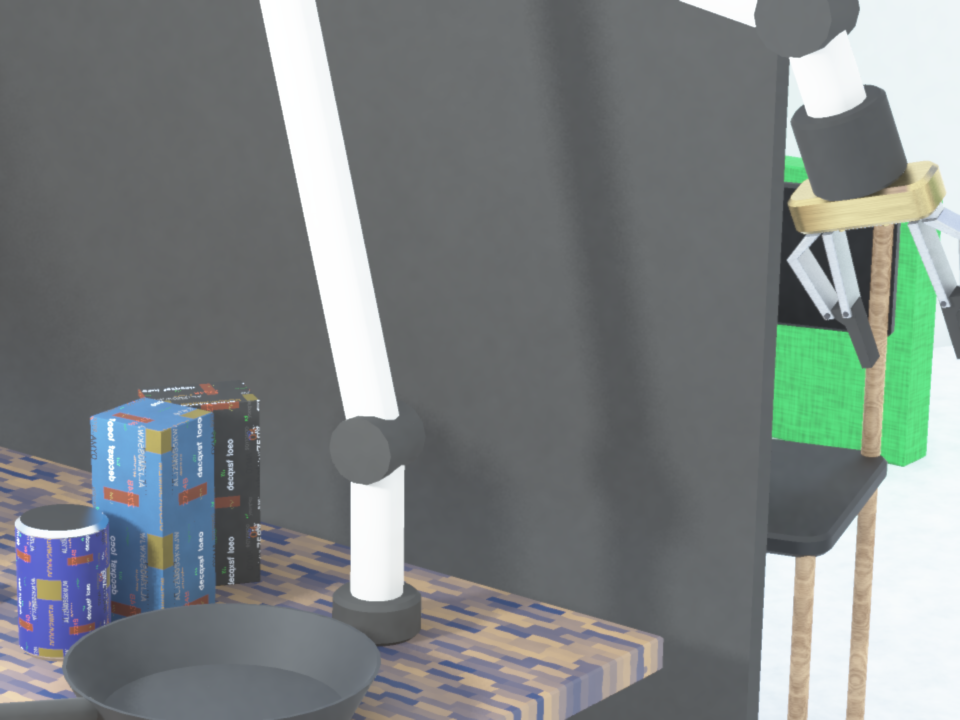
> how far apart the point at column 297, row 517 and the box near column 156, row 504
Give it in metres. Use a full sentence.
The segment joining the point at column 297, row 517 and the box near column 156, row 504 has a length of 0.47 meters.
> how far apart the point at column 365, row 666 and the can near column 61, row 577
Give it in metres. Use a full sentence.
The segment joining the point at column 365, row 666 and the can near column 61, row 577 has a length of 0.26 meters.
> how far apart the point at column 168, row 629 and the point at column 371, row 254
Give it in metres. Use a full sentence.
The segment joining the point at column 168, row 629 and the point at column 371, row 254 has a length of 0.50 meters.
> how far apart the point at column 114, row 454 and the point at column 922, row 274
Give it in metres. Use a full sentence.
The segment joining the point at column 114, row 454 and the point at column 922, row 274 has a length of 3.32 meters.
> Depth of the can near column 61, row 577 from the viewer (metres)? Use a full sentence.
The distance from the camera to the can near column 61, row 577 is 2.11 meters.
